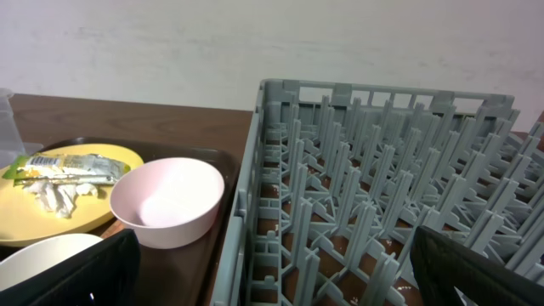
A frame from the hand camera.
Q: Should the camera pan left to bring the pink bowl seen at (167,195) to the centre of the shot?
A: yes
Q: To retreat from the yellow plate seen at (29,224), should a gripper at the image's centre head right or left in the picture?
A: right
